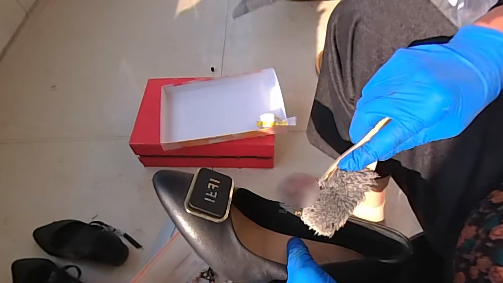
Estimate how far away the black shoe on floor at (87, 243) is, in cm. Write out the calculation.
Endpoints: (33, 231), (141, 248)
Physical size ≈ 24.5 cm
Size in the image = √((141 − 33)² + (248 − 231)²) = 109 px
Focal length ≈ 320 px
Depth = focal length × physical size / size in the image = 320 × 24.5 / 109 = 71.9 cm
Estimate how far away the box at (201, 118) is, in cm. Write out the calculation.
Endpoints: (135, 118), (294, 118)
Physical size ≈ 41.0 cm
Size in the image = 294 − 135 = 159 px
Depth = focal length × physical size / size in the image = 320 × 41.0 / 159 = 82.5 cm
